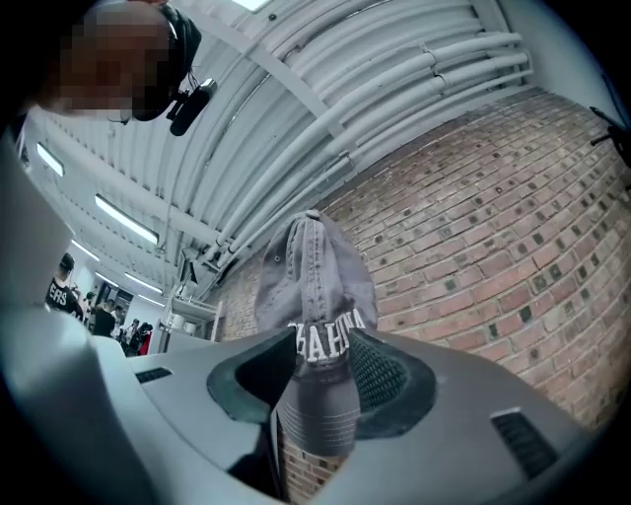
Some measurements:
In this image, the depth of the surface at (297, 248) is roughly 14.2 centimetres.
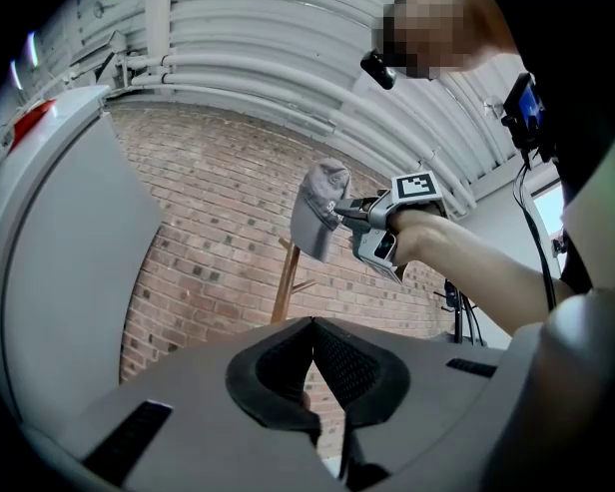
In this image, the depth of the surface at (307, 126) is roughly 104.5 centimetres.
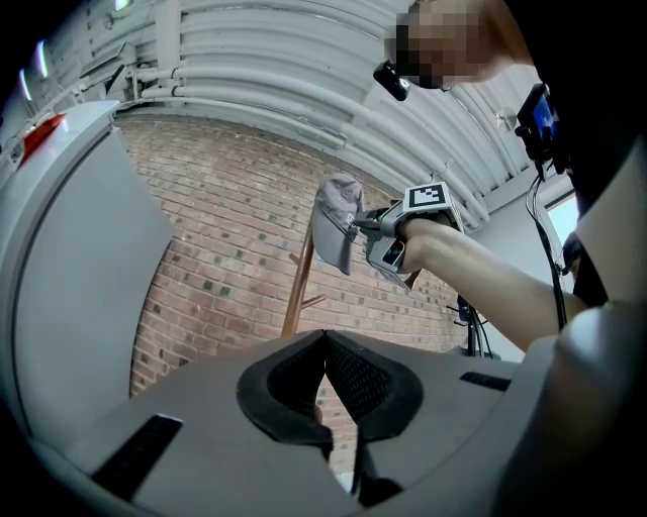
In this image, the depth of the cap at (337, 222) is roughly 29.9 centimetres.
